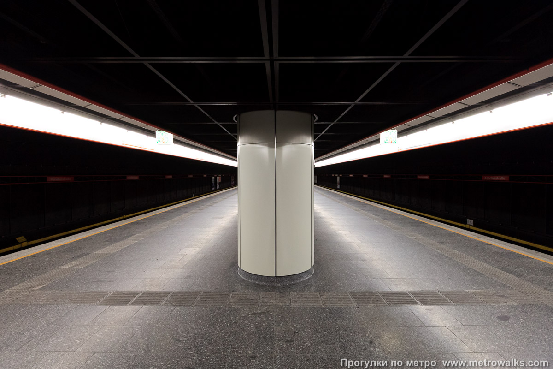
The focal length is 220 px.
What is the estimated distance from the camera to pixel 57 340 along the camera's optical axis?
2600 mm

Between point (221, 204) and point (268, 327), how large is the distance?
41.9 feet

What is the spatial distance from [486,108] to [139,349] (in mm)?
8562

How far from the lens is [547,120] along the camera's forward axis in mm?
3881

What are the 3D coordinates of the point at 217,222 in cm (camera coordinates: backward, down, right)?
(-947, 162, -255)

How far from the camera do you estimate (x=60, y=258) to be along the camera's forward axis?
5227mm

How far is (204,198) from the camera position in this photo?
760 inches

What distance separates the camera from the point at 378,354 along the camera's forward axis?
242 centimetres

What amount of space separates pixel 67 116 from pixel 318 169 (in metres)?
26.1

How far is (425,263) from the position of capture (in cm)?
496

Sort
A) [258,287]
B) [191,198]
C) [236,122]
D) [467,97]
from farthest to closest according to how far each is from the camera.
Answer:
[191,198] → [236,122] → [258,287] → [467,97]

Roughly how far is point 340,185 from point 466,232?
19.9 metres

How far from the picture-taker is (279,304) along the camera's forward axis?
3373 millimetres

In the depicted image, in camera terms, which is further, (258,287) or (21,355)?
(258,287)

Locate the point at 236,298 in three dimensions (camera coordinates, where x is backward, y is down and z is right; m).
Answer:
(-3.54, 1.84, -0.65)

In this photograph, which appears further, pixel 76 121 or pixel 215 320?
pixel 76 121

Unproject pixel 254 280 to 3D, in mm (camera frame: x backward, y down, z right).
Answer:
(-4180, 1820, -425)

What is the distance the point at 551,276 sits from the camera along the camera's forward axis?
166 inches

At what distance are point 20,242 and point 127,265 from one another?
12.7 ft

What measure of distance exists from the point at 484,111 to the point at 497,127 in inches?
41.6

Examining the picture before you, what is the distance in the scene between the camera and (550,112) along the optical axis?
389 cm

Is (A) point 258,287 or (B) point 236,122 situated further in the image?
(B) point 236,122

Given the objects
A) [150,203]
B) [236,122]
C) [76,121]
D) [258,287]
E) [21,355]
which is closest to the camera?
[21,355]
